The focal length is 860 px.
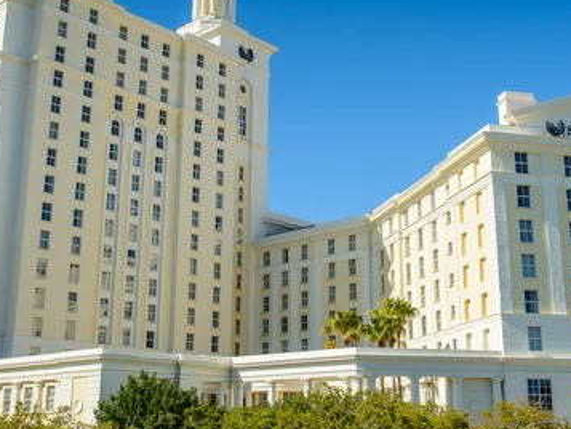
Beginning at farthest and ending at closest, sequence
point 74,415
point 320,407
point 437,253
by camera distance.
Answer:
point 437,253 → point 74,415 → point 320,407

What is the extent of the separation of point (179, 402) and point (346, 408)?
12724mm

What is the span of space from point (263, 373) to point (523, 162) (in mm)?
26648

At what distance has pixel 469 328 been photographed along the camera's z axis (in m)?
70.3

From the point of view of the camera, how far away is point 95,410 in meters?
57.2

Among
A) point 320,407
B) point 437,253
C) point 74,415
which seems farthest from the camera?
point 437,253

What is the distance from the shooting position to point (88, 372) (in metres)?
62.6

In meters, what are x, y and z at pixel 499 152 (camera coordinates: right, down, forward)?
(17.14, -4.92, 68.64)

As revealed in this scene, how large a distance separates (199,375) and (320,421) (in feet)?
91.8

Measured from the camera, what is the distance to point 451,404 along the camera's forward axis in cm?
6369

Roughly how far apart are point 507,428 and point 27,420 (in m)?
29.5

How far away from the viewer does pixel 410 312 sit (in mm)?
72209

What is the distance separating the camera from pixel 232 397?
226ft

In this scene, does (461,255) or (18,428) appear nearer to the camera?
(18,428)

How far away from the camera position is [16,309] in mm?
78846

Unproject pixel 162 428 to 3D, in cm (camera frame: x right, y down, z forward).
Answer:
(-685, 1188, 4882)

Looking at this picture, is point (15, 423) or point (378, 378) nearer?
point (15, 423)

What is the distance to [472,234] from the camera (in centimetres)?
7105

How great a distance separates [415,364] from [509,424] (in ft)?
36.4

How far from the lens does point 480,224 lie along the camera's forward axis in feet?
230

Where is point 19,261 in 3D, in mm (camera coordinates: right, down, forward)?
(-24314, 4301, 80005)

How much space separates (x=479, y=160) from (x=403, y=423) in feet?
106

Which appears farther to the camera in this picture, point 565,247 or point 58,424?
point 565,247
